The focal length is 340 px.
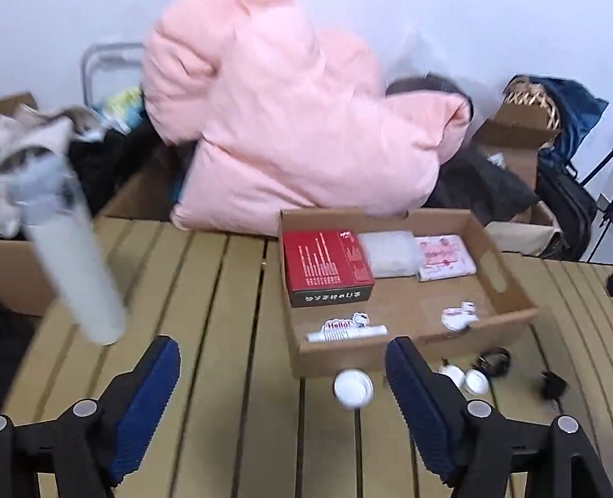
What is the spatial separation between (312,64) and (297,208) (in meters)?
0.220

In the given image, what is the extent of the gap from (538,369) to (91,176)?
30.57 inches

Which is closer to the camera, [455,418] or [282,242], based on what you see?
[455,418]

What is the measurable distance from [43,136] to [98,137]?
123 mm

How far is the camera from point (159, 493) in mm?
231

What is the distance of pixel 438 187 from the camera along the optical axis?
0.563 metres

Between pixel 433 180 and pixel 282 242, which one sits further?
pixel 433 180

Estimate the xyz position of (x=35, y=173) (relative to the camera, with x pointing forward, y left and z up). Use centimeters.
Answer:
(20.2, 21.4, 6.2)

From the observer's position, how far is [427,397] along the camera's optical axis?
3.20 inches

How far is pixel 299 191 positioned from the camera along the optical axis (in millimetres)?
450

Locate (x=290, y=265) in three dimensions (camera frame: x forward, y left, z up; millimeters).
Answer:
(417, 19, -20)

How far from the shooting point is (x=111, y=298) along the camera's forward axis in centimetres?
32.1

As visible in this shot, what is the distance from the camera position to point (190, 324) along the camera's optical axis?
383mm

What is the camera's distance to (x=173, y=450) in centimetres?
26.7

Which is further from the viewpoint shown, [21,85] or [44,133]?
[21,85]

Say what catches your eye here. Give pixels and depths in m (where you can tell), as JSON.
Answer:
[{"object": "red box", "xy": [324, 262], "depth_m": 0.426}, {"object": "slatted wooden table", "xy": [206, 298], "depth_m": 0.414}, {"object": "clear packet", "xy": [385, 253]}, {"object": "white bottle", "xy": [81, 259], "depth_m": 0.265}, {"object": "shallow cardboard box", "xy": [506, 286], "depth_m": 0.413}, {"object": "white tube", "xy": [347, 333]}]

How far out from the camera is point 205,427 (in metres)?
0.291

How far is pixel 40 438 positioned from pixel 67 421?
0.010 m
